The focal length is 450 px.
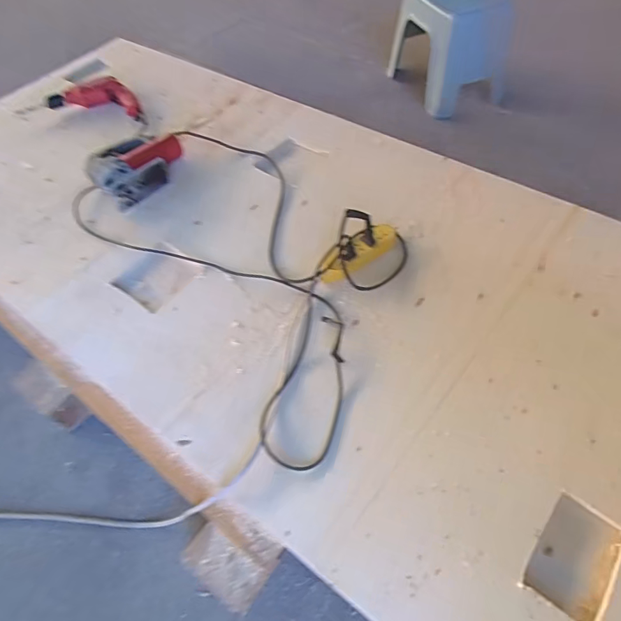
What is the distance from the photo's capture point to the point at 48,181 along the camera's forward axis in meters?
1.197

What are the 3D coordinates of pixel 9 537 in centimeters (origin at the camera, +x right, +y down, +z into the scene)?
(-57.6, 43.5, 85.9)

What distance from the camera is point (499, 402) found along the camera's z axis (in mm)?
764

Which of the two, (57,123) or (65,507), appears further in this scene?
(57,123)

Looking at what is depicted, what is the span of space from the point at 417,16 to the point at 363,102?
312mm

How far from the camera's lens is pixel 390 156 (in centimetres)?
115.2

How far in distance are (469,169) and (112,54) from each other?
1293mm

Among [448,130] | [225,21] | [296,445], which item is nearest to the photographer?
[296,445]

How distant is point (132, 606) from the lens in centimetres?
79.0

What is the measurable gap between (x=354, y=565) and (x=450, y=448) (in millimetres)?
233

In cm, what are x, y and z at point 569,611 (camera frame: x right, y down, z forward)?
(35.0, 40.6, 60.5)

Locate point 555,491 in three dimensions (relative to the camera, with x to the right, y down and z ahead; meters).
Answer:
(0.373, 0.276, 0.682)

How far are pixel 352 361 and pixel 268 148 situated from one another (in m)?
0.704

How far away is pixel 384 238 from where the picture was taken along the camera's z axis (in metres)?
0.959

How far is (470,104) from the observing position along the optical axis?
4.752 feet

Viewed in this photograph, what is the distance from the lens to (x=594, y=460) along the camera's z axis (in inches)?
27.78

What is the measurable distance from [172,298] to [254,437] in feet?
1.201

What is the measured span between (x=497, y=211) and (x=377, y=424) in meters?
0.579

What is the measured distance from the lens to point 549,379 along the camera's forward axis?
791 millimetres

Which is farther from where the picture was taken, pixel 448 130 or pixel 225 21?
pixel 225 21

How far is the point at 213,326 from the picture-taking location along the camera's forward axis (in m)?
0.891

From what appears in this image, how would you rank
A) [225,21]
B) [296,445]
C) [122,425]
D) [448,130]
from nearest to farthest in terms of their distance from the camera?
[296,445], [122,425], [448,130], [225,21]

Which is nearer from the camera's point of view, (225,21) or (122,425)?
(122,425)
